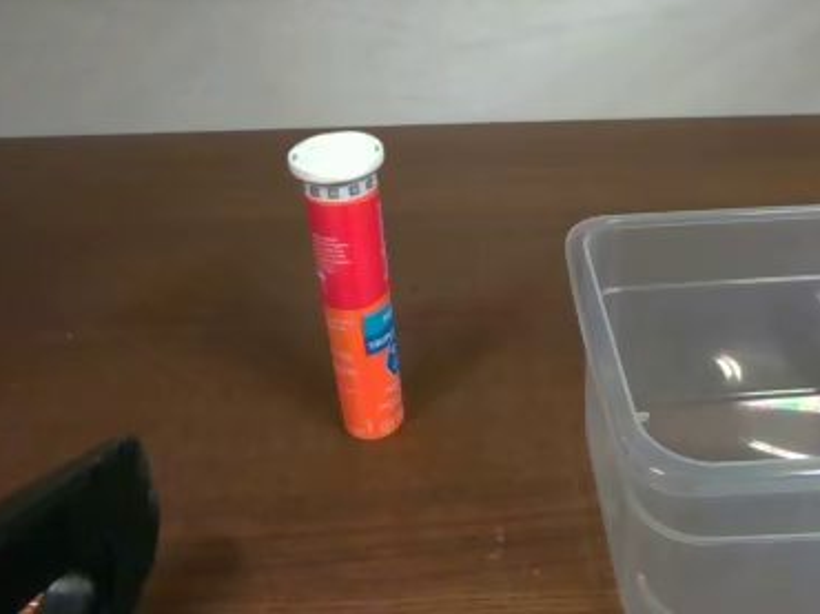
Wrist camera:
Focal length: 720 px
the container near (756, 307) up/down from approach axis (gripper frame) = Down: 102 millimeters.
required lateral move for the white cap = Left.
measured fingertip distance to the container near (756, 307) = 246 millimeters.
